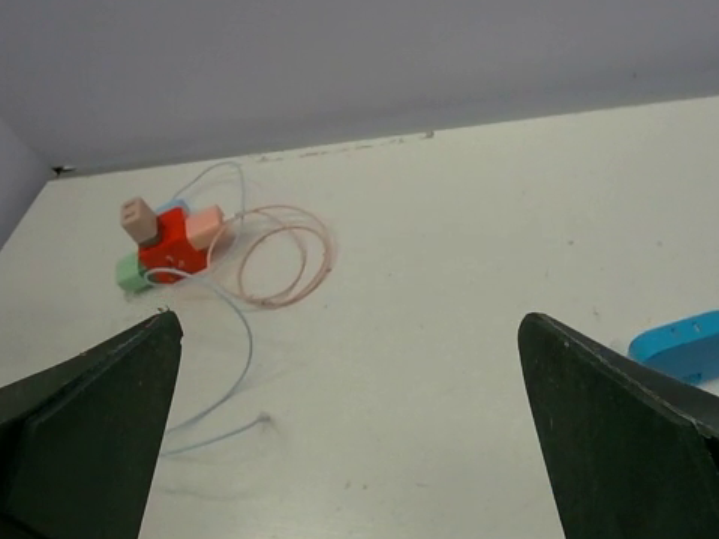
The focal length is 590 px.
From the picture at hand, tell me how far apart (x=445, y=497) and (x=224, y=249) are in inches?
15.68

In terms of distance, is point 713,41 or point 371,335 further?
point 713,41

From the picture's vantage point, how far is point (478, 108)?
0.727 metres

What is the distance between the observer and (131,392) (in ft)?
0.390

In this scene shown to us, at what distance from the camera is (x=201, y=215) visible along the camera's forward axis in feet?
2.251

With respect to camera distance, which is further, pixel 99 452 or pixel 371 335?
pixel 371 335

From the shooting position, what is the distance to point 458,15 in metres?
0.636

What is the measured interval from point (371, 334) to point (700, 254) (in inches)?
11.77

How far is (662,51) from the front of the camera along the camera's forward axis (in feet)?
2.054

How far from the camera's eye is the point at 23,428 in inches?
3.18

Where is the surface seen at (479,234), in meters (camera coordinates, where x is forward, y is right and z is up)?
(0.600, 0.121, 0.035)

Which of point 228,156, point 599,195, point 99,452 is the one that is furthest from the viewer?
point 228,156

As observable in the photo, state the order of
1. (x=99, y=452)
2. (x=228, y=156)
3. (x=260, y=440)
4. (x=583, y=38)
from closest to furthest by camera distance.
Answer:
(x=99, y=452)
(x=260, y=440)
(x=583, y=38)
(x=228, y=156)

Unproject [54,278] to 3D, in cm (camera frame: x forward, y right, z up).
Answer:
(79.1, -41.3, -1.2)

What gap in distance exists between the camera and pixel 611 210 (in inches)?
22.27

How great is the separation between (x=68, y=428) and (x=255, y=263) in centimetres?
59.5

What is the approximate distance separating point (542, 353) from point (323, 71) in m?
0.660

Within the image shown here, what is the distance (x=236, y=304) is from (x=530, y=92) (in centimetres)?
42.3

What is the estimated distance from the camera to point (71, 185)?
93.0 cm

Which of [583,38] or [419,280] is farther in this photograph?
[583,38]

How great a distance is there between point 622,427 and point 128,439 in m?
0.091

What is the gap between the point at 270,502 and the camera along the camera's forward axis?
50.0cm

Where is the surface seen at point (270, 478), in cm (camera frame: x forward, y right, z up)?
(51.4, -7.7, -18.1)
